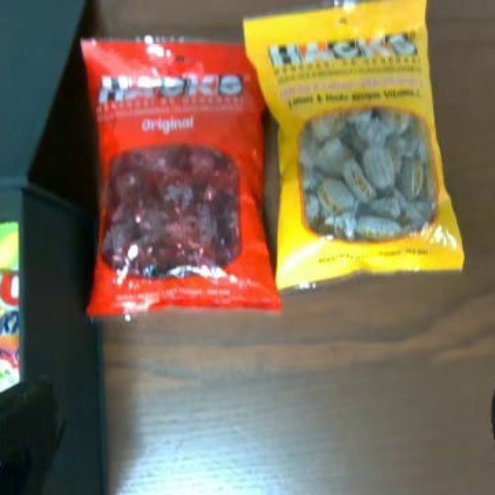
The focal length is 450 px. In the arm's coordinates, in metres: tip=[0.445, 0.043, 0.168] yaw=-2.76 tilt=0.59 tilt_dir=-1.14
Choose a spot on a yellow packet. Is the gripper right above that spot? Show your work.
Yellow packet: pixel (337, 57)
Going straight down, the gripper lands at: (279, 349)
Gap right in the image ~ 0.035 m
Gap up in the image ~ 0.170 m
Image right, in the arm's axes = (cos(yaw), sin(yaw)) = (cos(-2.76), sin(-2.76)) = (-0.928, -0.372)
Image up, in the arm's axes = (-sin(yaw), cos(yaw)) = (0.372, -0.928)
Move = gap right * image right + gap up * image up = 0.035 * (-0.928, -0.372) + 0.170 * (0.372, -0.928) = (0.031, -0.171) m
Goal = tip + move = (0.445, 0.043) + (0.031, -0.171) = (0.476, -0.128) m
Length of the move = sqrt(0.031**2 + (-0.171)**2) = 0.174 m
Lined up (within 0.02 m)? 0.174 >= 0.02, so no
